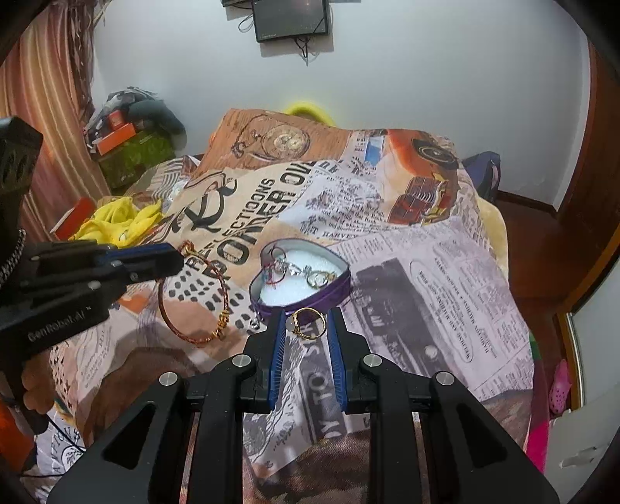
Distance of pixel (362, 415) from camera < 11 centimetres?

No

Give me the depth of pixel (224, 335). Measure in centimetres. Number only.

21.7

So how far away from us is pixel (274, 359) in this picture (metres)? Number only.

0.082

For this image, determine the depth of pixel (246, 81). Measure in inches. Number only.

45.0

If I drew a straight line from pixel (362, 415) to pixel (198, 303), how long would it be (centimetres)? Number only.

18.8

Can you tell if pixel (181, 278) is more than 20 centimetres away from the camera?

Yes

